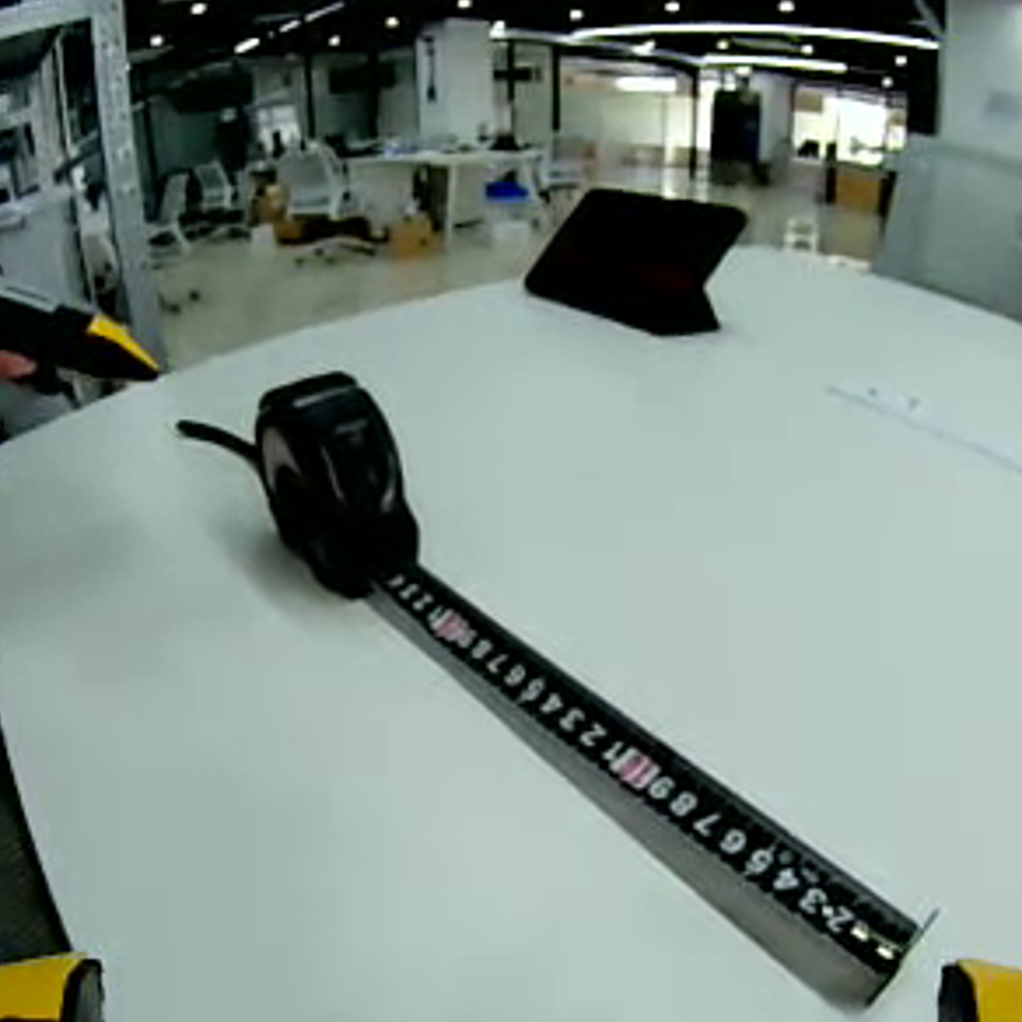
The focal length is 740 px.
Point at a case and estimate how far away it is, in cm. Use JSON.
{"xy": [330, 477], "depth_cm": 28.8}
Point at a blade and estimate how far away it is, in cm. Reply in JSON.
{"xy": [631, 764], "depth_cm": 22.8}
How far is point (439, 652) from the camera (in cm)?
28.6
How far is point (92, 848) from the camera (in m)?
0.208
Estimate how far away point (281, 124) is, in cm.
473.6
